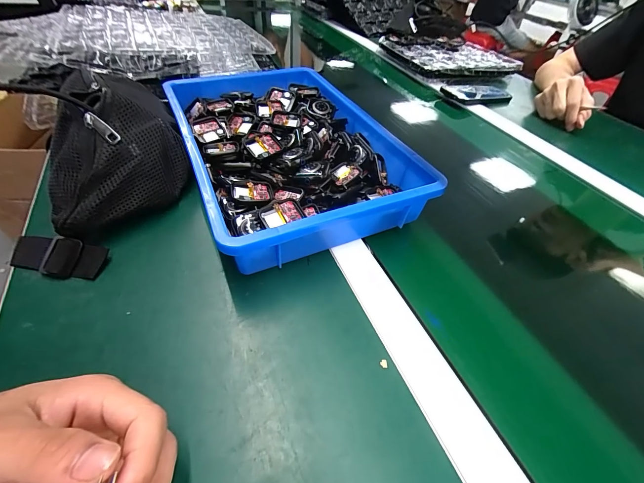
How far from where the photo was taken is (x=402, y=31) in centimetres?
90.1

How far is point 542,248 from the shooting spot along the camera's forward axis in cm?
88.2

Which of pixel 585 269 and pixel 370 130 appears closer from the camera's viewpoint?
pixel 370 130

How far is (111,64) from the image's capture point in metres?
0.462

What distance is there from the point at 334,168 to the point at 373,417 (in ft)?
0.894

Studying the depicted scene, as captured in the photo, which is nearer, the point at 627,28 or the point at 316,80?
the point at 316,80

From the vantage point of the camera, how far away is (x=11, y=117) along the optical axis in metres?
0.765

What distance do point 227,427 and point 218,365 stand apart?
46mm

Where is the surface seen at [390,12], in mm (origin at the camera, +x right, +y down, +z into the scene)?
(247, -821, 1062)

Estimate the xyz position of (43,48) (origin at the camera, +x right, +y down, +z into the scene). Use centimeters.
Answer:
(-42.0, -29.0, 44.6)

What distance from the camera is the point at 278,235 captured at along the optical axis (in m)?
0.257

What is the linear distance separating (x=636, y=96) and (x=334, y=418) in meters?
1.143

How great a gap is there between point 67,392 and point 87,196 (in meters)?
0.204

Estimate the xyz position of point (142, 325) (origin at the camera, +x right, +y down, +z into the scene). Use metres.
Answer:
(-0.156, 0.073, 0.258)

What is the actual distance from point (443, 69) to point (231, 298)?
2.438ft

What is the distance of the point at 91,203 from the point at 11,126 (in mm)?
801

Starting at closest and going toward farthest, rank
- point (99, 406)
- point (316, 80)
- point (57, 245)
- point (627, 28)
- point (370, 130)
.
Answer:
1. point (99, 406)
2. point (57, 245)
3. point (370, 130)
4. point (316, 80)
5. point (627, 28)

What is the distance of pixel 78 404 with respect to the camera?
15.9cm

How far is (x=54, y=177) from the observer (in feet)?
1.008

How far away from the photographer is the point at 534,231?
90.0cm

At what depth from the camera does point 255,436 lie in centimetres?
20.9

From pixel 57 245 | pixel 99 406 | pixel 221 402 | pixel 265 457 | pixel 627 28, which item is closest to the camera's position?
pixel 99 406

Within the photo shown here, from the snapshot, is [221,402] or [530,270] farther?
[530,270]
